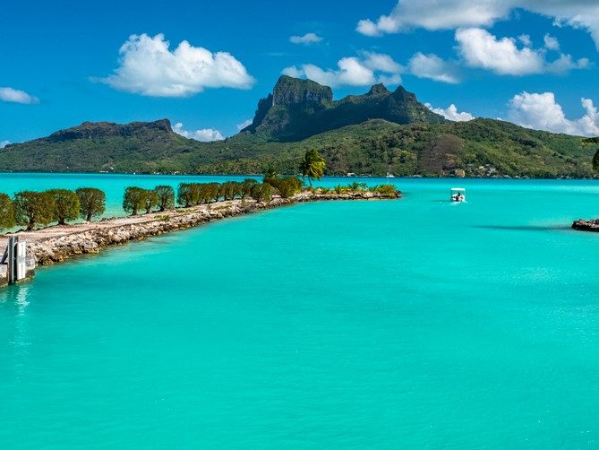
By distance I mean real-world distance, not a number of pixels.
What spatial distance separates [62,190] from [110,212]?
2122cm

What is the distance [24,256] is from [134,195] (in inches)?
1220

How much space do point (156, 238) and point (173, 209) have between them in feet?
72.1

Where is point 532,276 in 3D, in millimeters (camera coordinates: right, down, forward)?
(10369, 2288, 27003)

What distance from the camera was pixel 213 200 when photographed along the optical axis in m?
80.4

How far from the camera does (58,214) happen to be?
137 ft

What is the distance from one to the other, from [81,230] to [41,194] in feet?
12.3

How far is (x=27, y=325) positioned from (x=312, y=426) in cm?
1053

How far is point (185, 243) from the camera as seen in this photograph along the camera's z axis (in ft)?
129

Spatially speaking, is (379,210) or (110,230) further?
(379,210)

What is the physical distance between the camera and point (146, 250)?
35.5 metres

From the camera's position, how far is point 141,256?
32.8 metres

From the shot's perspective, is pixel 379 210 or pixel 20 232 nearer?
pixel 20 232

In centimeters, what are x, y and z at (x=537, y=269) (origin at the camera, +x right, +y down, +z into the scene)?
(1143, 212, 2906)

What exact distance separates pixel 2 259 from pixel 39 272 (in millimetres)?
2140

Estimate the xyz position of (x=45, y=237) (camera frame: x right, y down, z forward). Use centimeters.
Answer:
(-1376, 63, 3411)

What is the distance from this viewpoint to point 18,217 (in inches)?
1520

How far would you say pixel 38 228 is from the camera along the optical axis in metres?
41.8

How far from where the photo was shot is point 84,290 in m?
23.1

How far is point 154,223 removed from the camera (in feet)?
148
